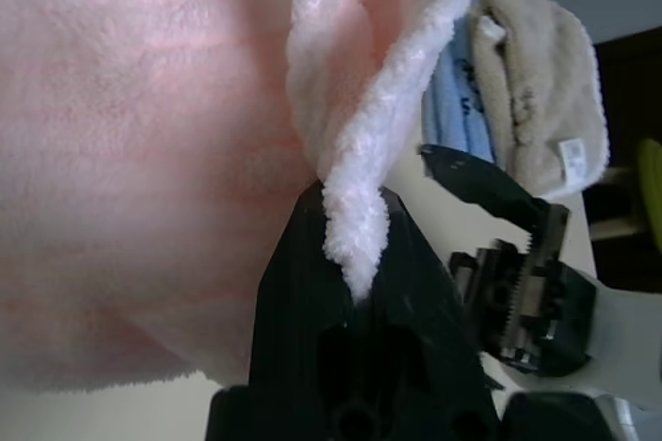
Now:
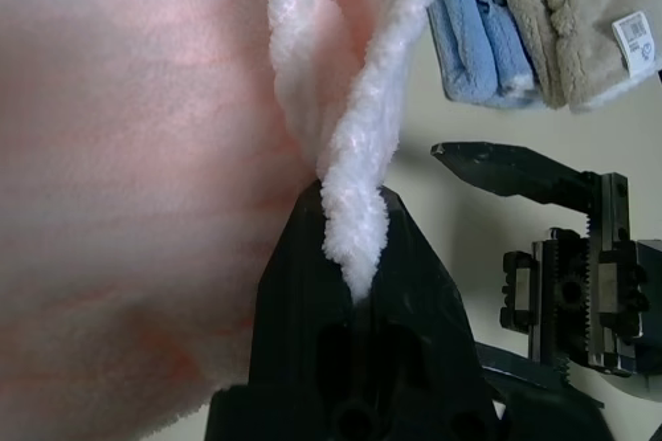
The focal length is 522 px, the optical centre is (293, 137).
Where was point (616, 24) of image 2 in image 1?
[561, 144]
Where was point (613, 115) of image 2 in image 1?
hidden
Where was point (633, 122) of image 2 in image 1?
hidden
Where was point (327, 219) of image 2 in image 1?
on the gripper
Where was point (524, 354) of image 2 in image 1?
hidden
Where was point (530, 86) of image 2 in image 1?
hidden
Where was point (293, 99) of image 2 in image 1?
moved
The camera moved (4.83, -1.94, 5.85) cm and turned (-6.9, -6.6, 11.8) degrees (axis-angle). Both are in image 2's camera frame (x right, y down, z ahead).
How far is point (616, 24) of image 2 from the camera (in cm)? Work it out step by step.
In image 1: (561, 144)
Lens distortion: small
Without the rotation = (561, 144) rotated by (6.9, 6.6, -11.8) degrees = (634, 13)
Shift in x = 634 − 616 = 18 px
Pixels from centre = 634 − 293 = 341 px
Depth = (focal length × move right − pixels from centre × move ahead) / shift = (522 × 4.83 − 341 × 5.85) / 18 = (2521.26 − 1994.85) / 18 = 526.41 / 18 = 29.2 cm
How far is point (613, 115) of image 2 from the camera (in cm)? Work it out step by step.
In image 1: hidden, so can't triangulate
Depth by eye ≈ 45.0 cm
